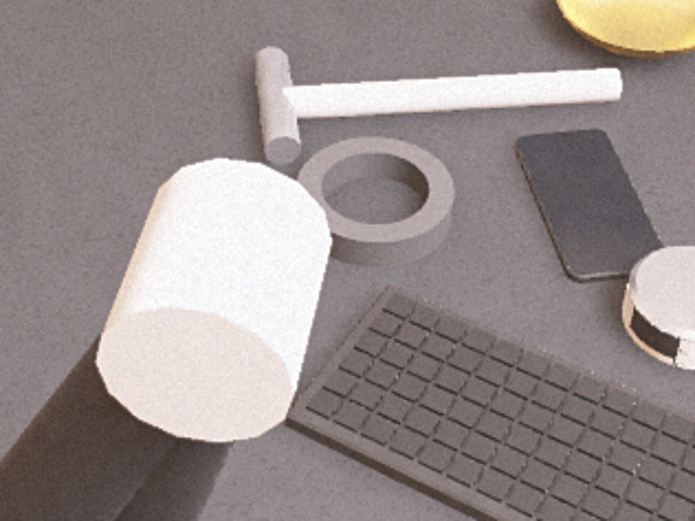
- the spot at pixel (251, 359) vs the keyboard seen at (575, 467) farther: the keyboard seen at (575, 467)
- the spot at pixel (47, 12) distance from viewpoint: 45.6 inches
- the spot at pixel (29, 478) camera depth: 18.9 inches
- measured depth of the spot at pixel (592, 18): 45.7 inches
- the spot at pixel (394, 322) distance to camera: 35.2 inches
